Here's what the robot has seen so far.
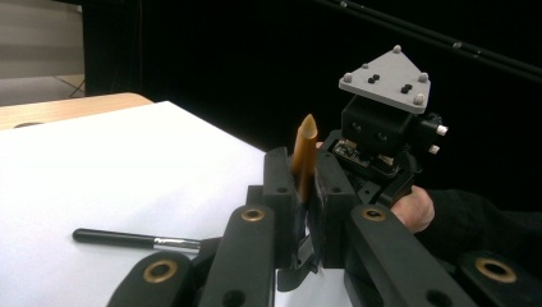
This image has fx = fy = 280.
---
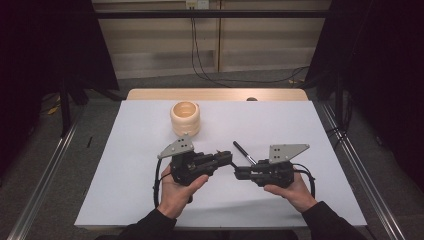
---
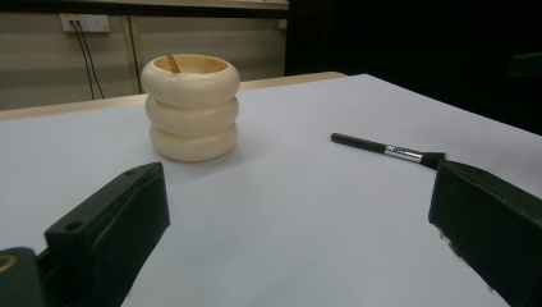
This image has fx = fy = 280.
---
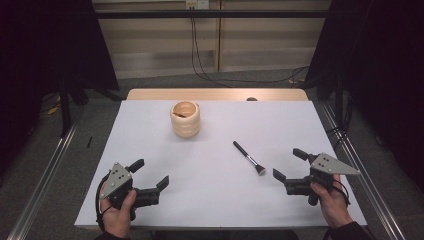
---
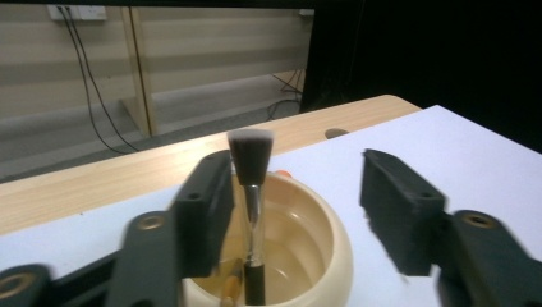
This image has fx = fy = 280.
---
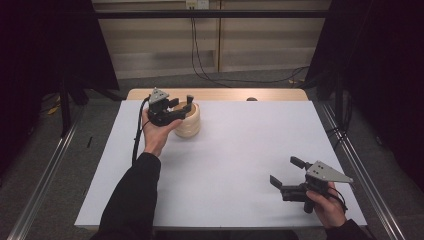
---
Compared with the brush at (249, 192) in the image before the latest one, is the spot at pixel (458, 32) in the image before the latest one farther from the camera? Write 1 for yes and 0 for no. 1
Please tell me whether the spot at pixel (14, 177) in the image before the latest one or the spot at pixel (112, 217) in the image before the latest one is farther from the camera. The spot at pixel (14, 177) in the image before the latest one
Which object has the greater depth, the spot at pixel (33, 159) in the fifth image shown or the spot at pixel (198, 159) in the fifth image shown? The spot at pixel (33, 159) in the fifth image shown
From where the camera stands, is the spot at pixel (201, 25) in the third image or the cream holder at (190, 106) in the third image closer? The cream holder at (190, 106) in the third image
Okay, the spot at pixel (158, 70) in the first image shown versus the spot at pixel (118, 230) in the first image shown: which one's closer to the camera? The spot at pixel (118, 230) in the first image shown
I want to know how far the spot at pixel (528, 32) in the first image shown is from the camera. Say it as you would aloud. Seventy-six centimetres
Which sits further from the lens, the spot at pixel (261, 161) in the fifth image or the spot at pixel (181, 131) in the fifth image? The spot at pixel (181, 131) in the fifth image
